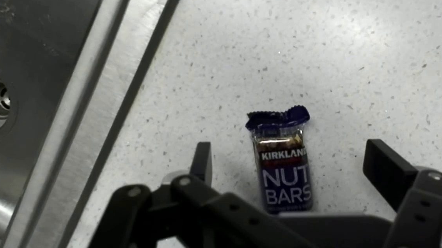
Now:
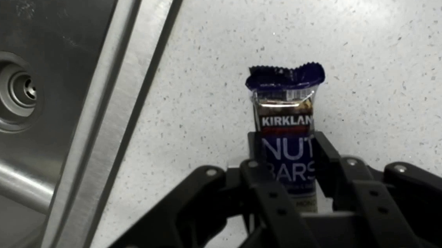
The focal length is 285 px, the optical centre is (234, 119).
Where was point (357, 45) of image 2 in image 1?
[374, 71]
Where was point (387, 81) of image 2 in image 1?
[408, 114]
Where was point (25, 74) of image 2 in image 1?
[1, 82]
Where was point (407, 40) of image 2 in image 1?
[433, 68]
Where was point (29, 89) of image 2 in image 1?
[4, 98]
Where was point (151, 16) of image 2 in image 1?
[137, 25]
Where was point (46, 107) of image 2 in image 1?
[18, 120]
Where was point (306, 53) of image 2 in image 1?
[316, 76]
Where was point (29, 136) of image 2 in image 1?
out of view
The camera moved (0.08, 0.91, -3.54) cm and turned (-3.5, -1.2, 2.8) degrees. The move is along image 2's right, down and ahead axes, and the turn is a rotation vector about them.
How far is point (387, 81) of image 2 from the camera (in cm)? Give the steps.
Match in image 1: (408, 114)
Lens distortion: small
Corrected for the turn = (408, 114) rotated by (3.5, 1.2, -2.8) degrees = (416, 88)
Disparity in x = 416 - 387 = 29 px
Pixels from centre = 416 - 234 = 182 px
Depth = (focal length · move right - pixels from centre · move ahead) / disparity = (285 · 0.08 - 182 · (-3.54)) / 29 = (22.8 - (-644.28)) / 29 = 667.08 / 29 = 23.0 cm
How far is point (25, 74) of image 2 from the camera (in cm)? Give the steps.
Match in image 1: (1, 82)
Lens distortion: small
Corrected for the turn = (1, 82) rotated by (3.5, 1.2, -2.8) degrees = (7, 76)
Disparity in x = 7 - 25 = -18 px
Pixels from centre = 7 - 234 = -227 px
Depth = (focal length · move right - pixels from centre · move ahead) / disparity = (285 · 0.08 - (-227) · (-3.54)) / (-18) = (22.8 - 803.58) / (-18) = -780.78 / (-18) = 43.4 cm
